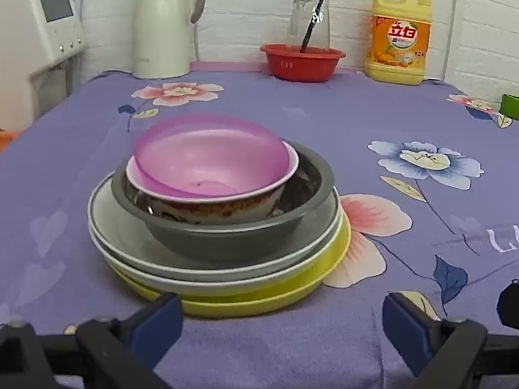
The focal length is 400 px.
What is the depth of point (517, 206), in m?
0.38
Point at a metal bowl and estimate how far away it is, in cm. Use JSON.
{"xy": [239, 241], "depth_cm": 21.1}
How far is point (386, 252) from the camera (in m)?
0.30
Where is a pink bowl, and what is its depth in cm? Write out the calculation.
Position in the image: (194, 156)
Edges: (133, 157), (289, 157)
Apparent size = 289 - 133 = 156 px
Actual size ≈ 10.3 cm
Distance = focal length * actual size / apparent size = 400 * 10.3 / 156 = 26.4 cm
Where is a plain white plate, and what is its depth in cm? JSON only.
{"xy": [116, 228], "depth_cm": 24.0}
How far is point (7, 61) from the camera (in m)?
0.61
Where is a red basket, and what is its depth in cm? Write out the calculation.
Position in the image: (313, 66)
Edges: (267, 60), (335, 67)
Apparent size = sqrt((335 - 267)^2 + (67 - 60)^2) = 68 px
Actual size ≈ 14.5 cm
Distance = focal length * actual size / apparent size = 400 * 14.5 / 68 = 85.3 cm
